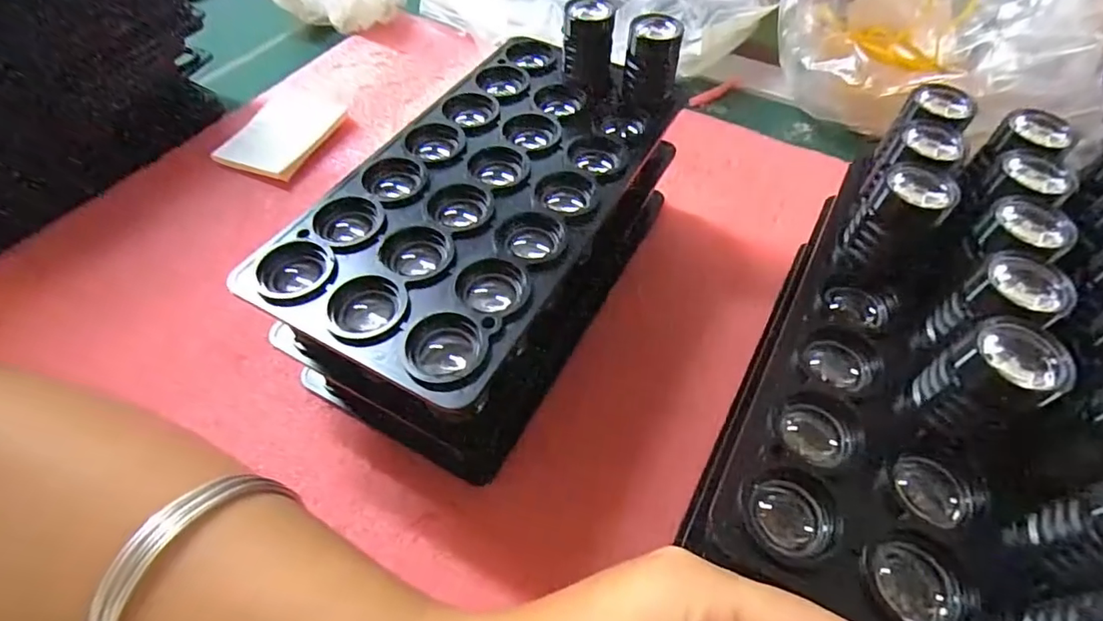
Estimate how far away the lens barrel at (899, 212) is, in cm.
18.1
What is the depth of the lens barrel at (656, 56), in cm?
23.3
